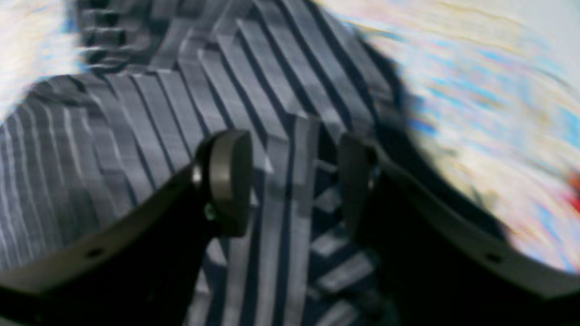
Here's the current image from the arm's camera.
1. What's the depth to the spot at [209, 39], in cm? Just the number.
26.3
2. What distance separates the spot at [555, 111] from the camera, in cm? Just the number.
20.3
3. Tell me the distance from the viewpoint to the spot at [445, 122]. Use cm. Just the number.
21.8
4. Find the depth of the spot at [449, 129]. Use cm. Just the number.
21.6
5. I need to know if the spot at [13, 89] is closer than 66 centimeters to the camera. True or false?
true
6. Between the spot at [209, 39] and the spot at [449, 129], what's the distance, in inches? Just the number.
9.7
